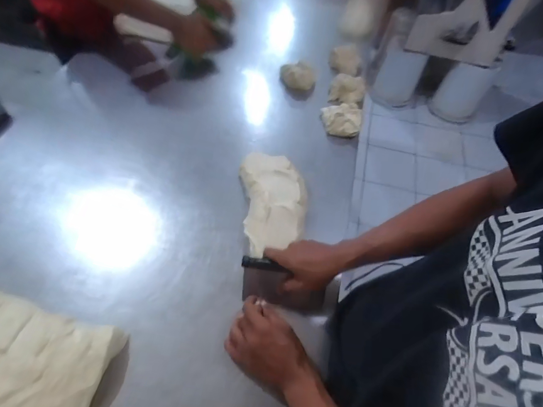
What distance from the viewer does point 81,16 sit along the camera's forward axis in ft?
3.263

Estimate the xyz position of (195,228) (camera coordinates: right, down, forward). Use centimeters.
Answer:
(-16.3, 5.3, 68.6)

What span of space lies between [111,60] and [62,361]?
1.031m

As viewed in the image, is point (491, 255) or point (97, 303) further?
point (97, 303)

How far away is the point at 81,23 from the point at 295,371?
3.844 feet

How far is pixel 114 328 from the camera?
53.1 cm

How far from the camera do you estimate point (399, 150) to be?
2.133 m

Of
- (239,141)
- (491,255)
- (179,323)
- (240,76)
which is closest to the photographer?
(491,255)

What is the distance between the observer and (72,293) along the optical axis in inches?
23.31

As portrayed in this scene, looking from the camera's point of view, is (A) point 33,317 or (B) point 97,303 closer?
(A) point 33,317

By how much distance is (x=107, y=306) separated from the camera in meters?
0.592

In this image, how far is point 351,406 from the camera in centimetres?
37.4

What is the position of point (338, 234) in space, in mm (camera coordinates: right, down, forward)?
(200, 94, 961)

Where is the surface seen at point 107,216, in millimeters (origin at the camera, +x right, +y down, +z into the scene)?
(-357, 29, 699)

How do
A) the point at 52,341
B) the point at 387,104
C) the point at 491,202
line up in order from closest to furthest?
the point at 491,202
the point at 52,341
the point at 387,104

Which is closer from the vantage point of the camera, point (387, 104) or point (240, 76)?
point (240, 76)

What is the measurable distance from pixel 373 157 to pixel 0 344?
6.526 ft

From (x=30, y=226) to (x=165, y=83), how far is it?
0.523 meters

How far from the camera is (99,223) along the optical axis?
69.1 cm

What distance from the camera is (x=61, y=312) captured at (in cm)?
56.7

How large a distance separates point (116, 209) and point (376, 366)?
1.972ft

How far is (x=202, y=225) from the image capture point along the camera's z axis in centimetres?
69.2

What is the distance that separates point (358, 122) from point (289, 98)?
0.761 ft
